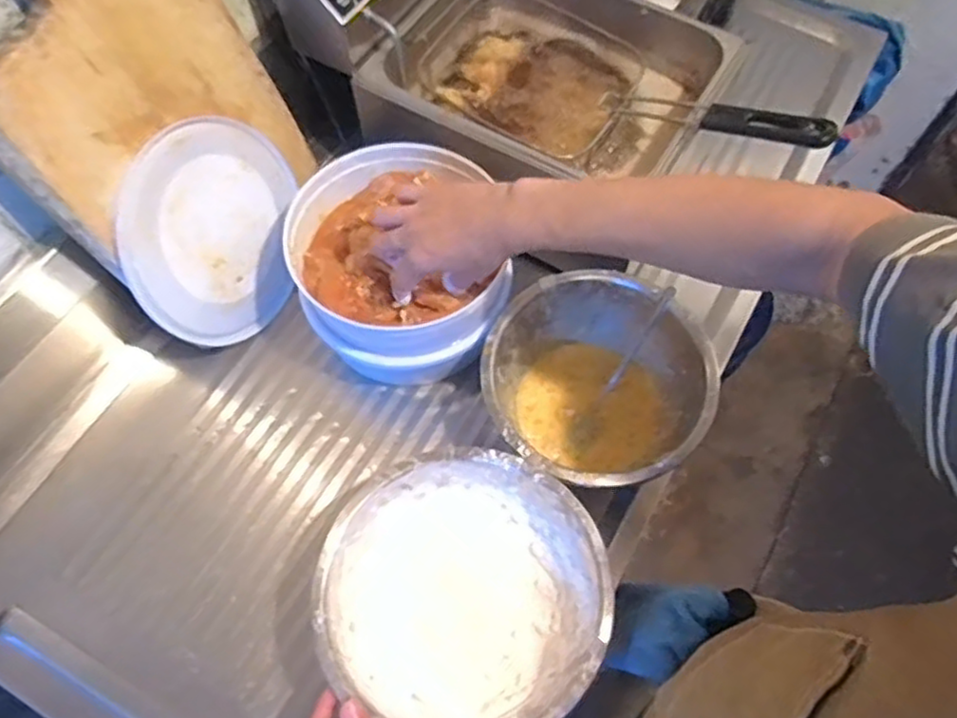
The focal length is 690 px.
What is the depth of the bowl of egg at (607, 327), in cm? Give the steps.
Endpoints: (480, 378), (720, 379)
True size ≈ 23.2 cm
Apparent size = √((720 - 480)² + (379 - 378)²) = 240 px
Depth = focal length · true size / apparent size = 690 · 23.2 / 240 = 66.7 cm
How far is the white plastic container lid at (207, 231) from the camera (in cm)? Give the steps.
Endpoints: (206, 116), (206, 347)
True size ≈ 22.2 cm
Apparent size = 347 - 116 = 231 px
Depth = focal length · true size / apparent size = 690 · 22.2 / 231 = 66.3 cm
